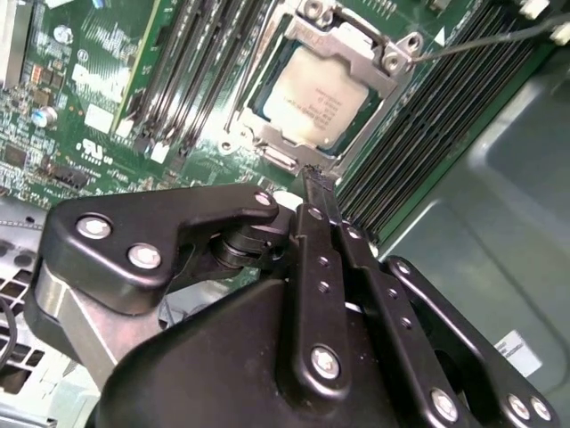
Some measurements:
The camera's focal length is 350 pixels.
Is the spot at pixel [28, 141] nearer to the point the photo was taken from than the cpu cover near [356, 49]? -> Nope.
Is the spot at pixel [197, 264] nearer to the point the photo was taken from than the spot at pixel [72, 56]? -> Yep.
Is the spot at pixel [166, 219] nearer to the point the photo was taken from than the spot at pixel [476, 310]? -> Yep.
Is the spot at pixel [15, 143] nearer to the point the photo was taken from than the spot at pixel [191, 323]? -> Nope.
